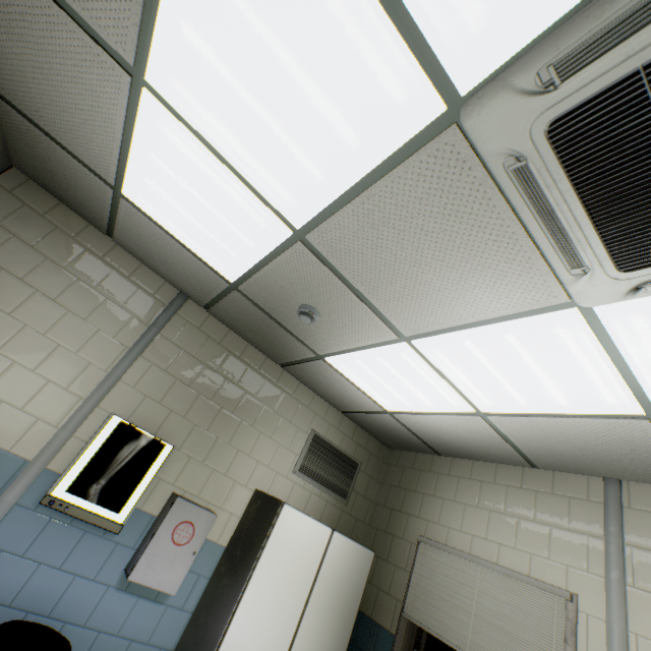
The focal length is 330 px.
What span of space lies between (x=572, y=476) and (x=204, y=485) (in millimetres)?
3198

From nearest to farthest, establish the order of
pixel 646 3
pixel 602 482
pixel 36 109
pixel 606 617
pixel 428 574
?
pixel 646 3
pixel 36 109
pixel 606 617
pixel 602 482
pixel 428 574

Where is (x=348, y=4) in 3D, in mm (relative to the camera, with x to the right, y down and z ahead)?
(69, -966, 979)

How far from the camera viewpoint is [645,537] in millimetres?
2248

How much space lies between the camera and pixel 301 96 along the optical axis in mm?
1245

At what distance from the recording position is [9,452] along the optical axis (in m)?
2.27

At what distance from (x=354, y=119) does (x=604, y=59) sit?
2.40 feet

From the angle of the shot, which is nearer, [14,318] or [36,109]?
[36,109]

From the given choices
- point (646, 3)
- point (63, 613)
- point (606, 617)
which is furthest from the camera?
point (63, 613)

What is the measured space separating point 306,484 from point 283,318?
198 cm

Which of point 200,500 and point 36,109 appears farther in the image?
point 200,500

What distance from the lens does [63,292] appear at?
103 inches

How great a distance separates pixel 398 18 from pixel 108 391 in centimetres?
295

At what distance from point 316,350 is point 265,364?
0.87 m

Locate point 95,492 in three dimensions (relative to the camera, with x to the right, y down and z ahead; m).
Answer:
(-1.71, 1.24, 2.42)

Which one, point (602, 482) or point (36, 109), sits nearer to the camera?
point (36, 109)

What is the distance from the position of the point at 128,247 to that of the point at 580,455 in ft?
13.3

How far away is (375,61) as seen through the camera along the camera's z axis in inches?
41.8

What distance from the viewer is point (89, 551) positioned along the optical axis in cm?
241

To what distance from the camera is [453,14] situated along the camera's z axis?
905 mm

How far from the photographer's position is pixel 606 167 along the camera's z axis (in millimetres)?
972

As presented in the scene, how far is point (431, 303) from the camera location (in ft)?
6.05

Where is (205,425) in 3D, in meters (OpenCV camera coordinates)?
(-1.12, 0.94, 3.06)
